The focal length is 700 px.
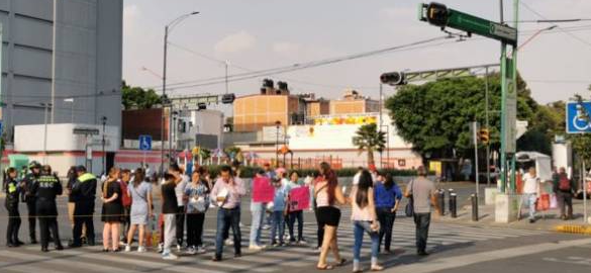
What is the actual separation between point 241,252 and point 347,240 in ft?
13.1

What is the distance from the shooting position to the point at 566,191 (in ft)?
77.6

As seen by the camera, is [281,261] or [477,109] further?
[477,109]

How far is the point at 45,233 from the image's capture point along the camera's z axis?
47.0ft

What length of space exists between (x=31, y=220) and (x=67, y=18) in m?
64.3

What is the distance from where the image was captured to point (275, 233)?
16230 mm

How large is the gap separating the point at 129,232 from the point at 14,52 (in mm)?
61460

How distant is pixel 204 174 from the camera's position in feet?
51.0

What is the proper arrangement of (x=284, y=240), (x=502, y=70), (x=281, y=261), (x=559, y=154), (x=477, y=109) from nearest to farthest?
(x=281, y=261), (x=284, y=240), (x=502, y=70), (x=559, y=154), (x=477, y=109)

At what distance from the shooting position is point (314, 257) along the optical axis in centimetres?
1411

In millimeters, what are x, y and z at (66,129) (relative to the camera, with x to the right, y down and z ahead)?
(-19622, -548, 58540)

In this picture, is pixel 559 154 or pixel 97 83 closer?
pixel 559 154

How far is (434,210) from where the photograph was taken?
1191 inches

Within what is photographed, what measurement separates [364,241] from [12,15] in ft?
204

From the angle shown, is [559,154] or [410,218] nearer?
[410,218]

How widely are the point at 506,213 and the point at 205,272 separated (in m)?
14.3

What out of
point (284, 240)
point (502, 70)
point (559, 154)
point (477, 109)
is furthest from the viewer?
point (477, 109)

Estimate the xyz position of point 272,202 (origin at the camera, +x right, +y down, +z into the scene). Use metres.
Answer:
(-0.53, 1.49, 15.77)

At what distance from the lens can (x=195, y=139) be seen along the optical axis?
214ft

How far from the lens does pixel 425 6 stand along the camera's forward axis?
21.0 m

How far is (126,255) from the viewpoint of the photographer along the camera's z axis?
46.1ft

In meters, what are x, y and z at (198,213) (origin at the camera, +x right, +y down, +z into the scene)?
(-2.01, 1.60, 14.37)

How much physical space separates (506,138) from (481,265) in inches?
453
